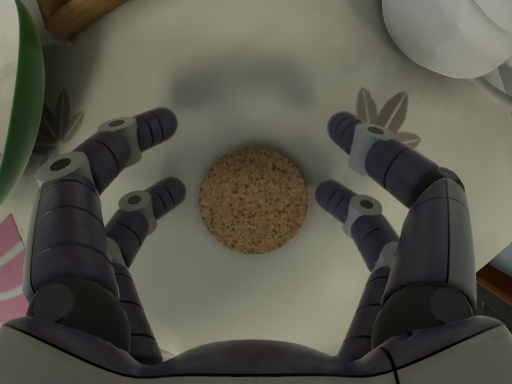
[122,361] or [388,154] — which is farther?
[388,154]

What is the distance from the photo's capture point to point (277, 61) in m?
0.224

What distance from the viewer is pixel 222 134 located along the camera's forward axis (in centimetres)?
23.4

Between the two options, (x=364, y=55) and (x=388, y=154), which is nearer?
(x=388, y=154)

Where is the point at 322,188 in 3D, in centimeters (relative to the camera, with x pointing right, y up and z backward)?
(5.3, 0.3, -20.8)

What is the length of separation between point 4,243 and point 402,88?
0.528 metres

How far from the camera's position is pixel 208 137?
0.235 m

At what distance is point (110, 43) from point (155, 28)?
51 millimetres

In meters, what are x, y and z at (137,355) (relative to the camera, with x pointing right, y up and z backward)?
(-0.050, -0.069, -0.090)

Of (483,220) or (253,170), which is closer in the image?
(253,170)

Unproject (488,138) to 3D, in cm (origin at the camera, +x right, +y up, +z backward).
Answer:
(29.1, 6.7, -23.9)

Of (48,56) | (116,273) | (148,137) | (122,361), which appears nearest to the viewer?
(122,361)

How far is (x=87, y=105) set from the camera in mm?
225

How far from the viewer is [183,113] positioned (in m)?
0.230

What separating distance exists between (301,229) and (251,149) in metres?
0.089

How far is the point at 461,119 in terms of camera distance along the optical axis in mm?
235

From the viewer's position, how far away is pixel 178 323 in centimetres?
26.5

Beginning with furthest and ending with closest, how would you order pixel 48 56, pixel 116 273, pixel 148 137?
pixel 48 56
pixel 148 137
pixel 116 273

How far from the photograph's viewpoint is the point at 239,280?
258 mm

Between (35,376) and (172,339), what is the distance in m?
0.287

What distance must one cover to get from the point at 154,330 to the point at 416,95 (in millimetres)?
391

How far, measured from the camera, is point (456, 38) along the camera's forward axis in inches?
5.30

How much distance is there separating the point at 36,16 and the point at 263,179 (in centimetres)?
35.5
